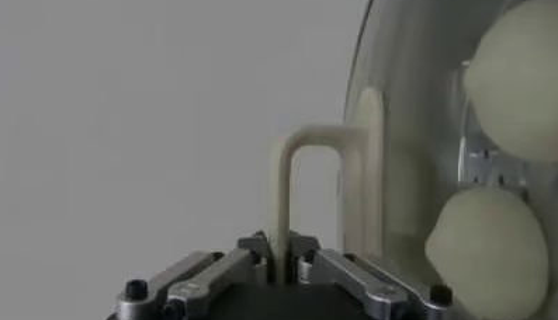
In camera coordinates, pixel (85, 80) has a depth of 0.479 metres.
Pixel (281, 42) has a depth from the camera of 0.496 metres.
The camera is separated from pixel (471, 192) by 0.297 metres.
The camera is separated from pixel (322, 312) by 0.159 metres.
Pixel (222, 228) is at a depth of 0.491 metres.
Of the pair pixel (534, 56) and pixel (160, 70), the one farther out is pixel (160, 70).
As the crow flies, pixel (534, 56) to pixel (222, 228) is 0.356 metres.
